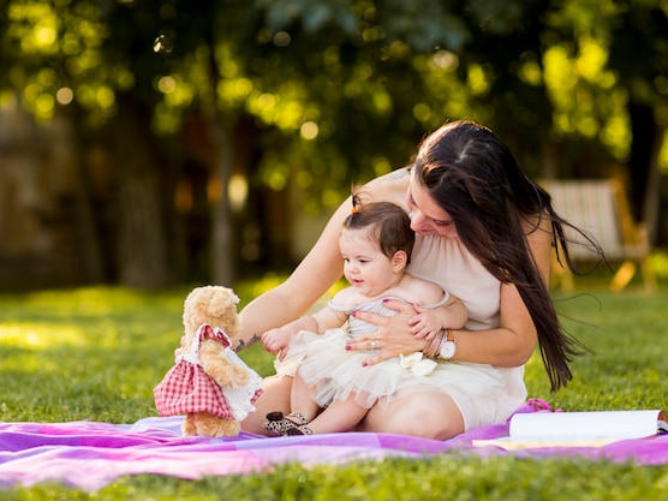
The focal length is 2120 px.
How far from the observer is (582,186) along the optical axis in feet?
72.6

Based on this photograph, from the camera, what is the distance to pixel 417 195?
22.7 feet

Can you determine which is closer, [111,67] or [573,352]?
[573,352]

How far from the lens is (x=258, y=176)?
1166 inches

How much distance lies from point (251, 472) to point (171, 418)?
8.02 feet

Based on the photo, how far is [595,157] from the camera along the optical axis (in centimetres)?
3515

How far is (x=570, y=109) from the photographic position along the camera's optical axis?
33.6 meters

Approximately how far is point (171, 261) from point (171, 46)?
272 inches

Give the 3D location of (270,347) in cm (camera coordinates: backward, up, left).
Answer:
(-734, -34, 22)

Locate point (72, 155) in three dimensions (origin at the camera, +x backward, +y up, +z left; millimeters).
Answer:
(-32635, 1462, 4025)

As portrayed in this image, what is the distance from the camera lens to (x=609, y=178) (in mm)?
35640

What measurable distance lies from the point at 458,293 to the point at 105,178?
2760cm

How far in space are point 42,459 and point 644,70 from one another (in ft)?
57.7

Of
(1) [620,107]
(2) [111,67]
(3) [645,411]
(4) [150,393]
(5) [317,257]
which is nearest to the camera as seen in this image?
(3) [645,411]

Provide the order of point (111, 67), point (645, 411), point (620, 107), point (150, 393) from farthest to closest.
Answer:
point (620, 107), point (111, 67), point (150, 393), point (645, 411)

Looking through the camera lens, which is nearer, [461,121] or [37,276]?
[461,121]

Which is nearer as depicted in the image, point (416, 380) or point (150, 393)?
point (416, 380)

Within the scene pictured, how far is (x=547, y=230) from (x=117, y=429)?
1.66m

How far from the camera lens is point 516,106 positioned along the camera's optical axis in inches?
969

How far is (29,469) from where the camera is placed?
232 inches

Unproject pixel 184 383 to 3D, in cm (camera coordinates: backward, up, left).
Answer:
(-685, -43, 48)

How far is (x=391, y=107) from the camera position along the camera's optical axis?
26.9 m

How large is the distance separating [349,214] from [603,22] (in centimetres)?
1295
